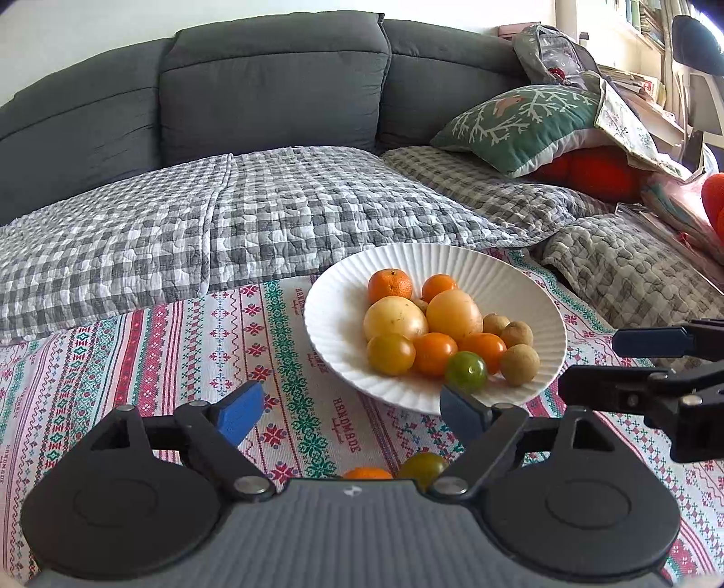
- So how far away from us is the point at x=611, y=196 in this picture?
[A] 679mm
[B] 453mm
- [B] 453mm
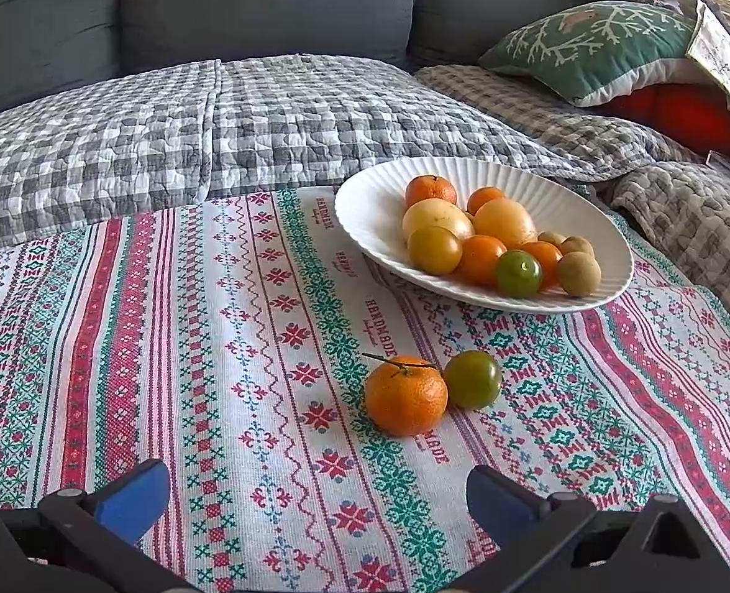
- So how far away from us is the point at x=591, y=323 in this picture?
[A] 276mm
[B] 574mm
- [A] 276mm
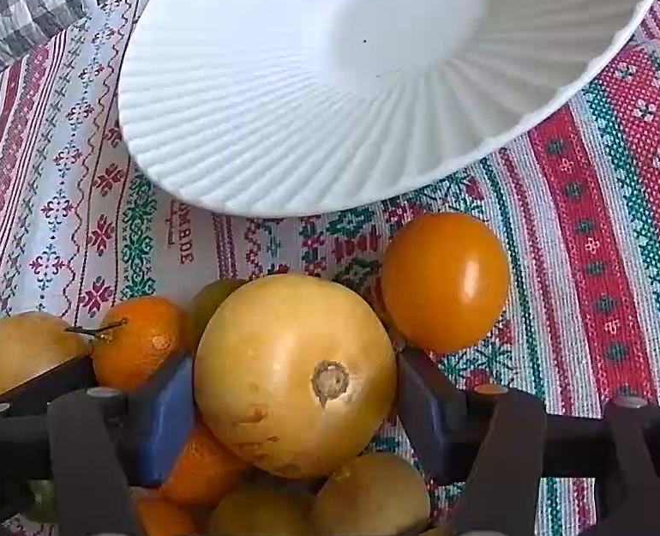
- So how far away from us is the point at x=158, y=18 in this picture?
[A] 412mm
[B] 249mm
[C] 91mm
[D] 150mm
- [B] 249mm
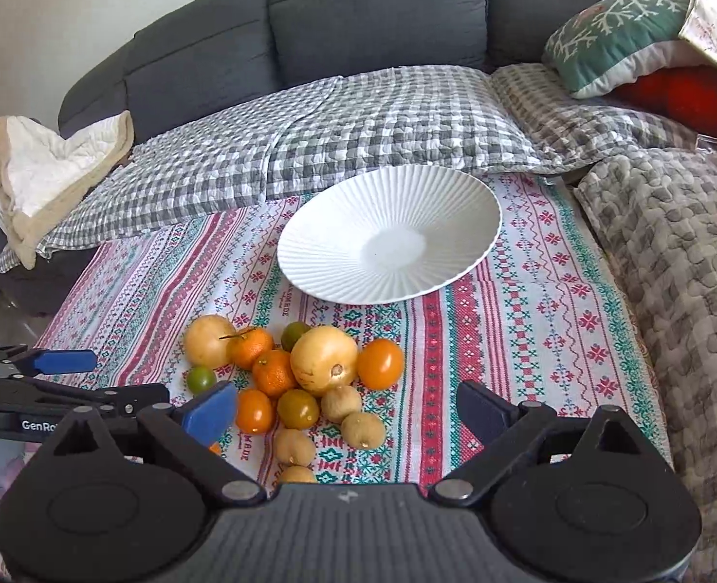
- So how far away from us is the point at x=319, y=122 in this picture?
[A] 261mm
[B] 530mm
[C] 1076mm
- [B] 530mm
